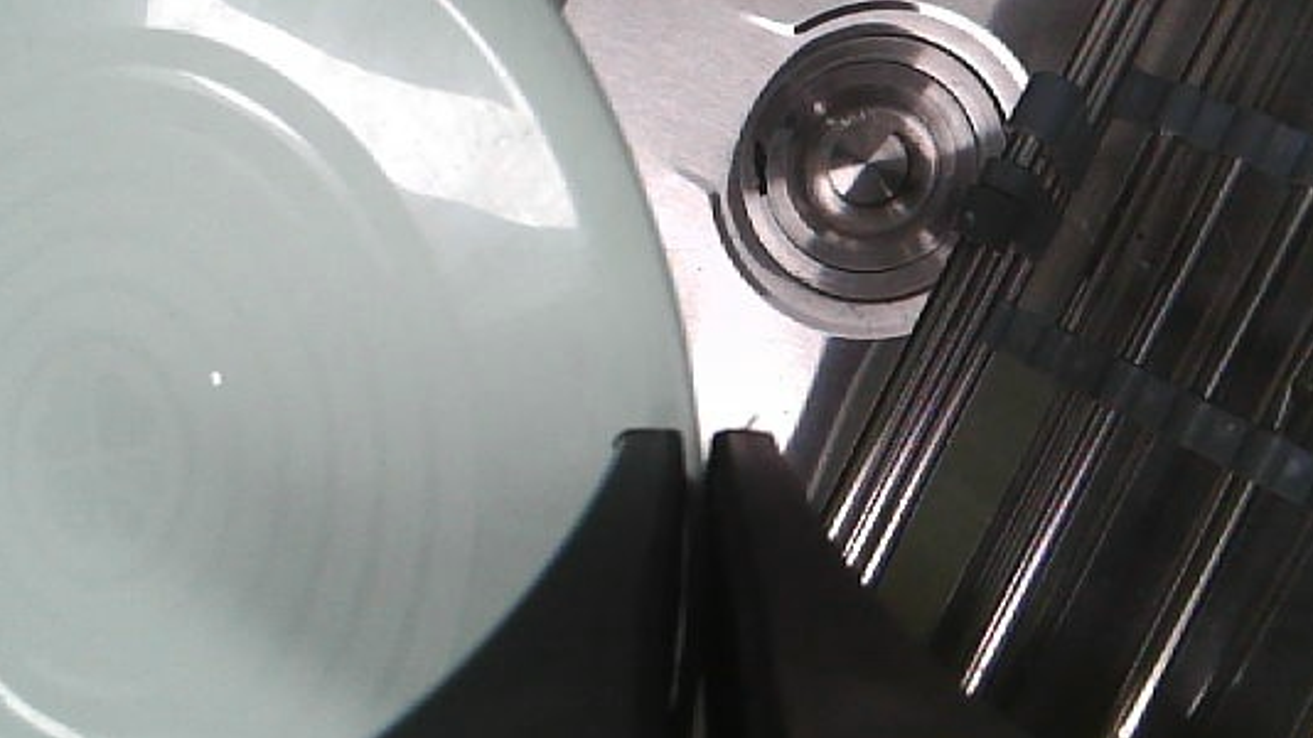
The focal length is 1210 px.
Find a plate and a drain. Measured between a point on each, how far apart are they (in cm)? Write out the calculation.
Plate: pixel (293, 301), depth ≈ 15.5 cm
Drain: pixel (866, 136), depth ≈ 50.0 cm
Difference across the image ≈ 12.8 cm
Depth difference = 50.0 - 15.5 = 34.5 cm
Straight-line distance = √(difference across the image² + depth difference²) = √(12.8² + 34.5²) = 36.8 cm
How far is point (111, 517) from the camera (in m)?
0.16
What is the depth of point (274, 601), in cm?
15.6
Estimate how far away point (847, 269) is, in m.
0.49
